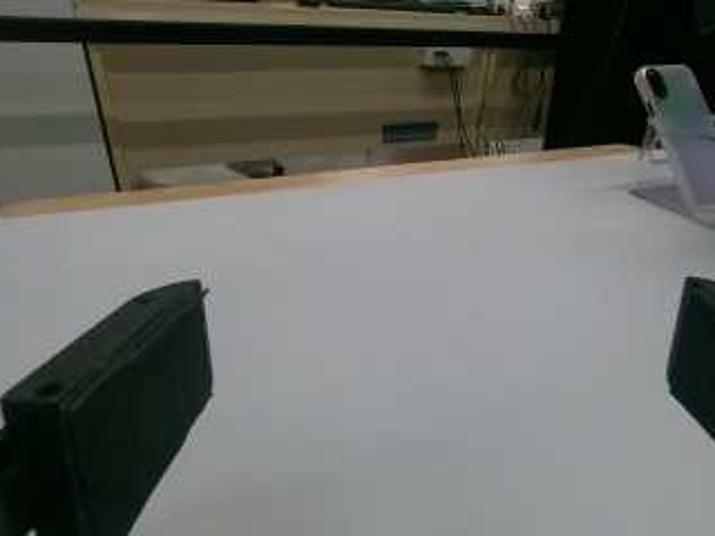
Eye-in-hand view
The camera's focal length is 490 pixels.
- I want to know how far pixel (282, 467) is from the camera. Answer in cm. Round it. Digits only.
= 19
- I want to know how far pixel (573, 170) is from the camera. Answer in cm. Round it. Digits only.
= 53
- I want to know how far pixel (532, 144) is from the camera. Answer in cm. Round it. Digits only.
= 176
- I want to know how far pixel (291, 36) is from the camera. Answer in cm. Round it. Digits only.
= 105
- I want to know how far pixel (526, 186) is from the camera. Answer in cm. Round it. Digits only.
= 48
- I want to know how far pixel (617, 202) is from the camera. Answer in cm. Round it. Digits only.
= 45
